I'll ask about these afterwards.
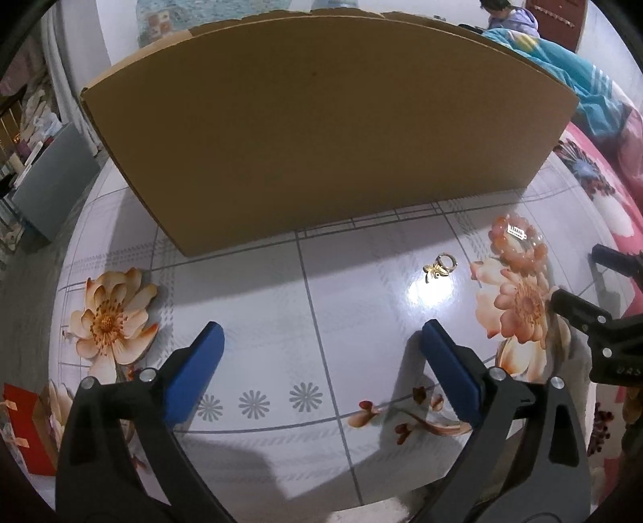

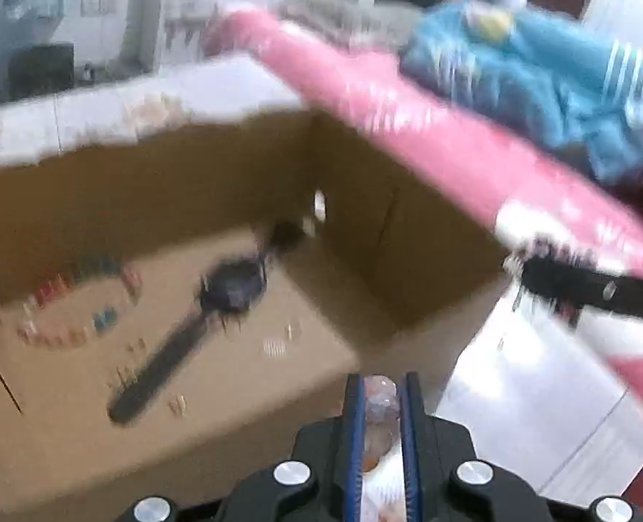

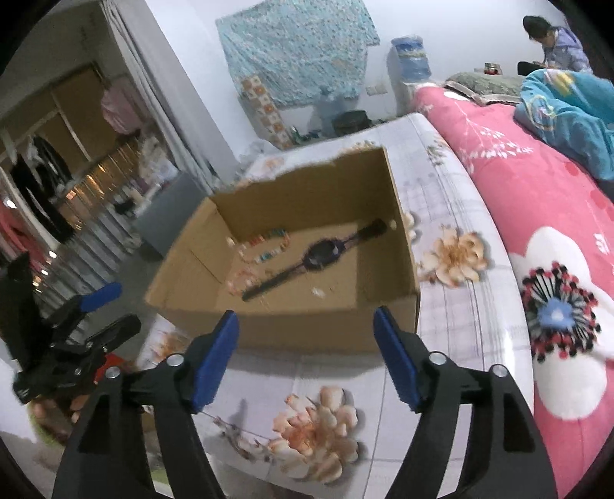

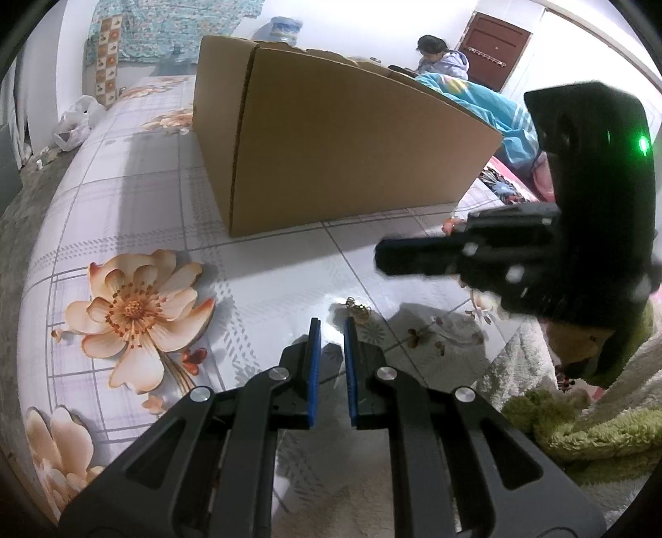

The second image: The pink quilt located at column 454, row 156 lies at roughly 54.1 cm from the camera.
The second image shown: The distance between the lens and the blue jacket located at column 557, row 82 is 65.4 cm.
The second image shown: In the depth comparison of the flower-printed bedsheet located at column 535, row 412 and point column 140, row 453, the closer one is point column 140, row 453.
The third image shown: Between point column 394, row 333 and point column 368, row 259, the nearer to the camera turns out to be point column 394, row 333.
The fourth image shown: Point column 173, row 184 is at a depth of 16.8 cm.
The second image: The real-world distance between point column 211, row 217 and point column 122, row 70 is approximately 186.8 cm.
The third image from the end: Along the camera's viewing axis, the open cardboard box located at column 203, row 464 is 15.6 cm out.
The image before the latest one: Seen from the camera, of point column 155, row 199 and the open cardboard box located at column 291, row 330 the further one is point column 155, row 199.
